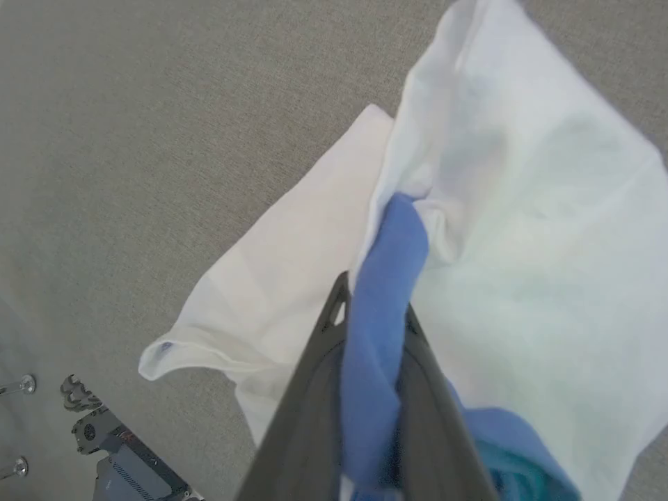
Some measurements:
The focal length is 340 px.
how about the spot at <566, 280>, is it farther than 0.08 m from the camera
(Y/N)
Y
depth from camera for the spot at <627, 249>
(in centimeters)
12.9 cm
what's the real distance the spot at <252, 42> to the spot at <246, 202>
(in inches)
4.3 in
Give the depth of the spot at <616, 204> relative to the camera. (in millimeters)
130 mm
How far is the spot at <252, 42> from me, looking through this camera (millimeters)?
224 mm
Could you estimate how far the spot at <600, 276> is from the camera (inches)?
5.1 in
